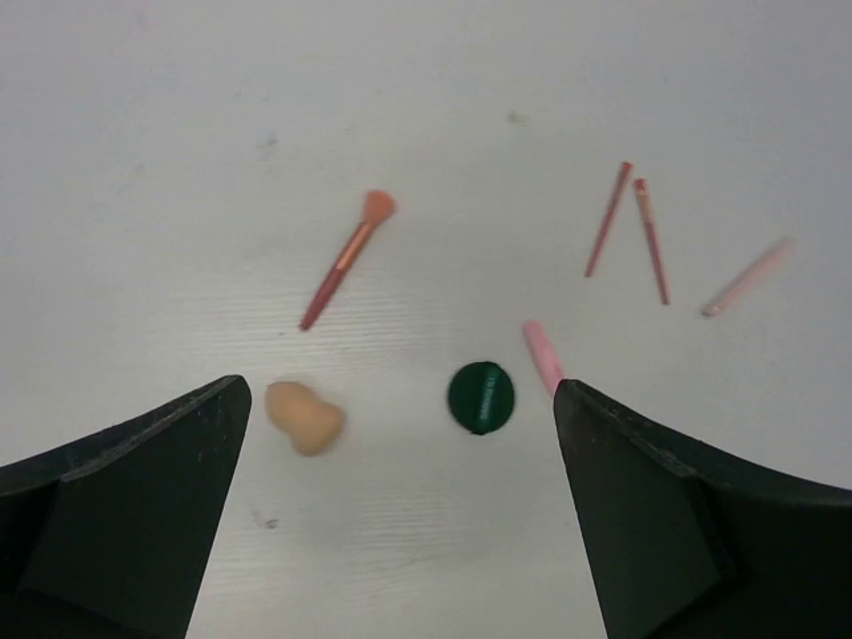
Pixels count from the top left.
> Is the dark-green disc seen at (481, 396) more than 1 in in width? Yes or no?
yes
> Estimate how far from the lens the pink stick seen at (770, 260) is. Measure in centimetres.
approx. 43.7 cm
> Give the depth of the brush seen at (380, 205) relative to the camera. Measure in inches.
approx. 15.4 in
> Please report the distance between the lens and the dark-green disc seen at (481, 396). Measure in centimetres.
approx. 38.0 cm
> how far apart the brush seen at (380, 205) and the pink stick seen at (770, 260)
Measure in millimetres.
approx. 332 mm
